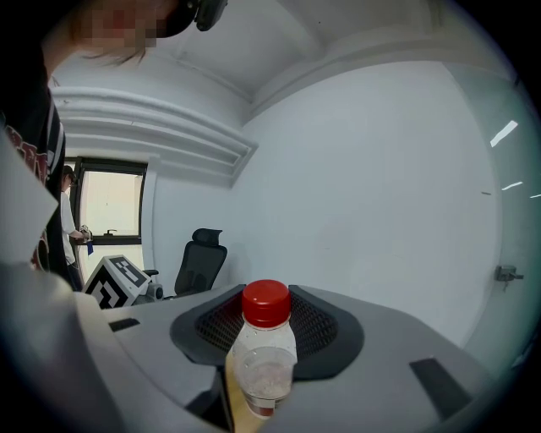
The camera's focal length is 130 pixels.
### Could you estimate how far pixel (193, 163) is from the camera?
1.270m

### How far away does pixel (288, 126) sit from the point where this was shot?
1.024m

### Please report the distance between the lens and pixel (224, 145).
1.253m

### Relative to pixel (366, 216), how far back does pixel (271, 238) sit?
0.488m

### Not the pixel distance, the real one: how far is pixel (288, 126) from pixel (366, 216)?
1.008m

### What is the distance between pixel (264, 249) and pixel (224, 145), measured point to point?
1.199m

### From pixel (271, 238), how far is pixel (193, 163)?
1.223m

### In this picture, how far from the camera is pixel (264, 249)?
1.204m

